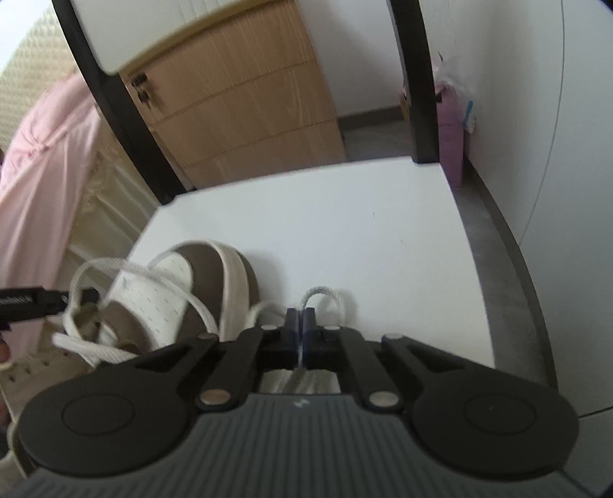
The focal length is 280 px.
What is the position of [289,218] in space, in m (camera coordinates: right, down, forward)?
(-0.008, -0.025, 0.247)

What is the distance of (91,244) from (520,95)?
2.736 ft

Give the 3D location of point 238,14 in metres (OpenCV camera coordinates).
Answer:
(-0.109, -0.423, 0.384)

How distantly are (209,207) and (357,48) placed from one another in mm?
854

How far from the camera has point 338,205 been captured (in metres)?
0.238

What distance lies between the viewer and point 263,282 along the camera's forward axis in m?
0.213

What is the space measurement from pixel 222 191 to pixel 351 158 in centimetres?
71.6

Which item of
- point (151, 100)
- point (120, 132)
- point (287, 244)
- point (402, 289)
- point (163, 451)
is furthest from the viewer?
point (151, 100)

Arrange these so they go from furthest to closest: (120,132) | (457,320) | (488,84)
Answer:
(488,84), (120,132), (457,320)

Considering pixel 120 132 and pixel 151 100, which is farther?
pixel 151 100

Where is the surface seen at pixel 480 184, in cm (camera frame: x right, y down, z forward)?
(46.0, -16.0, 61.0)

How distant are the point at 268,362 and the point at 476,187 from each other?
76.4 cm

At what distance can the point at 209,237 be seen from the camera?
269 mm

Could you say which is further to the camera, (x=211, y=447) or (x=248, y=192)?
(x=248, y=192)

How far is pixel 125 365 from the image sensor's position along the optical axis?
0.062m

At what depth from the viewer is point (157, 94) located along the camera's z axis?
0.503 metres

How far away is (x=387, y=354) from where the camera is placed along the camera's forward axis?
0.263 feet

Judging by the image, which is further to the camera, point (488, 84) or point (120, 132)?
point (488, 84)

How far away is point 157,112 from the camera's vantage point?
1.772 feet

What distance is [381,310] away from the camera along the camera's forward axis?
0.552ft

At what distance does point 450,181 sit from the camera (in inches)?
27.07

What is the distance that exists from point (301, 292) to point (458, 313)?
10.6 centimetres

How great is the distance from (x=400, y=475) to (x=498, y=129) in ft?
1.987
